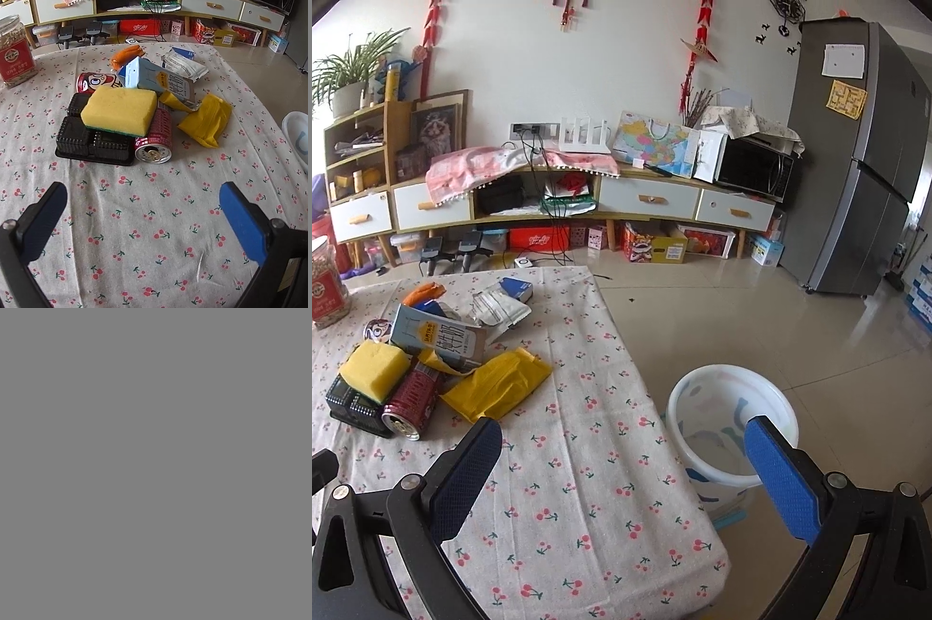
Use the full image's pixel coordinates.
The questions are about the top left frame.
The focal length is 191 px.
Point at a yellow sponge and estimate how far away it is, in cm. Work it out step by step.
Pixel: (119, 111)
Edges: (87, 102), (153, 115)
Size in the image = √((153 - 87)² + (115 - 102)²) = 67 px
Actual size ≈ 8.7 cm
Depth = focal length · actual size / size in the image = 191 · 8.7 / 67 = 24.8 cm
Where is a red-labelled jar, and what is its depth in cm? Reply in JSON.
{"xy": [11, 56], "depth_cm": 30.8}
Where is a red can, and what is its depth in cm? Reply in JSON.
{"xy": [155, 138], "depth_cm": 23.6}
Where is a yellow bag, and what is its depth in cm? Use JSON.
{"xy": [207, 119], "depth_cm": 28.9}
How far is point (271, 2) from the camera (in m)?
0.939
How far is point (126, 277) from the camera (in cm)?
17.0
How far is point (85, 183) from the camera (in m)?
0.242
